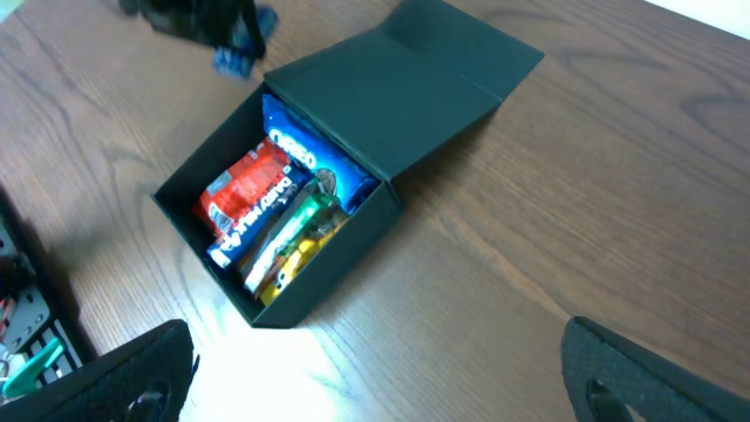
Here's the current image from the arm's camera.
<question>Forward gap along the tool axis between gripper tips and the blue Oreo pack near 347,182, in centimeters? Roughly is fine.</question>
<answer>About 26 centimeters, forward only.</answer>
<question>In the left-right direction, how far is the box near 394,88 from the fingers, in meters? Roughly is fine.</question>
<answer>That's 0.02 meters right.</answer>
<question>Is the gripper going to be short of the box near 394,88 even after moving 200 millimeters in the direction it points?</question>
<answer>Yes</answer>
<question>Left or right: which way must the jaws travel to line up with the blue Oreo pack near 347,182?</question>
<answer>Looks like left.</answer>
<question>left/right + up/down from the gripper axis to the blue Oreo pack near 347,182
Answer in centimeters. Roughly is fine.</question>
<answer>It's 2 centimeters left and 5 centimeters down.</answer>
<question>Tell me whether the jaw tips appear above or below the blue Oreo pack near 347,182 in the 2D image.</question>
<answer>In the 2D image, the jaw tips are below the blue Oreo pack near 347,182.</answer>
